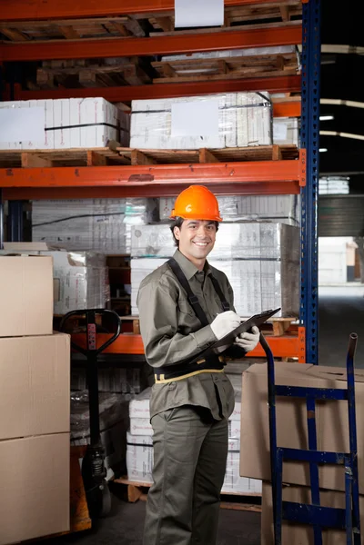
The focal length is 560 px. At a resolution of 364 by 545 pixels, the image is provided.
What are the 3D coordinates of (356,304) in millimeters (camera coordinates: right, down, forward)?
(6213, 1152, 19906)

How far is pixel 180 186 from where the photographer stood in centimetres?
559

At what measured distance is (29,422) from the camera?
12.5 feet

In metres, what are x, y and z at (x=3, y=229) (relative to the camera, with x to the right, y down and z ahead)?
(-1.88, -0.45, 5.86)

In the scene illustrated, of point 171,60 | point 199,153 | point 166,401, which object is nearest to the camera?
point 166,401

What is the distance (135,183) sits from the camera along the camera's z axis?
4777mm

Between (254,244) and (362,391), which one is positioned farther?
(254,244)

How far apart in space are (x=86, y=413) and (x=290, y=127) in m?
3.47

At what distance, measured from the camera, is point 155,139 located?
15.6ft

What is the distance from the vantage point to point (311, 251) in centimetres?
456

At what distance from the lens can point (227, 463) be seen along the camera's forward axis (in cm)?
463

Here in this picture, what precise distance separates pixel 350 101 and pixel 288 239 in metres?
15.8

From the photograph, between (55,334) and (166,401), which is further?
(55,334)

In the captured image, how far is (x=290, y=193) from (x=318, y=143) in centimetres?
110

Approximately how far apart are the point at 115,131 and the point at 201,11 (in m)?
1.25

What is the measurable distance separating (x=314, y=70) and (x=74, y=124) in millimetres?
2045

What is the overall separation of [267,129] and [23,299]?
7.76 feet

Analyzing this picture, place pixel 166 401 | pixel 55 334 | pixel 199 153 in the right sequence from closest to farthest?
pixel 166 401 → pixel 55 334 → pixel 199 153

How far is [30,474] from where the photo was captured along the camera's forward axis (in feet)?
12.5

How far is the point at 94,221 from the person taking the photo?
575 cm

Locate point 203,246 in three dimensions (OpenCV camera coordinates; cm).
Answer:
(12, -15, 318)

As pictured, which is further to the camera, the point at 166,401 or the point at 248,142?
the point at 248,142

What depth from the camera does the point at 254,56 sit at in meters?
5.29
